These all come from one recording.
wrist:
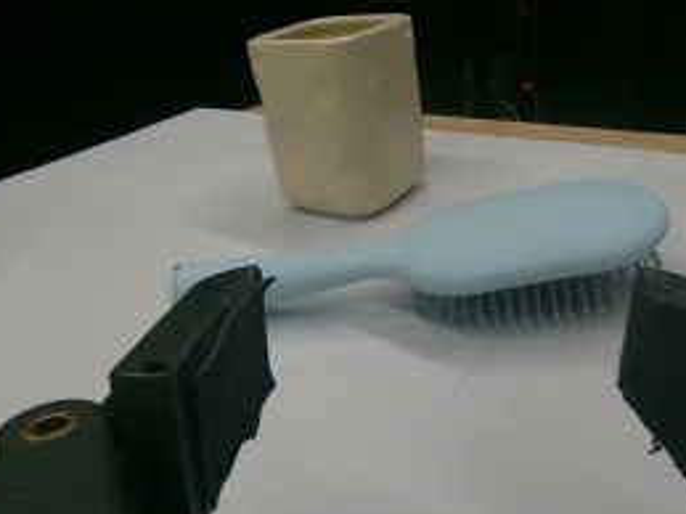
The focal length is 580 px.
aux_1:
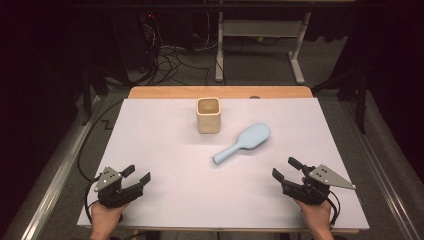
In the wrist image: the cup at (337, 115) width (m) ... 0.096
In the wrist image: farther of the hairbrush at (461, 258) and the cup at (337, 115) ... cup
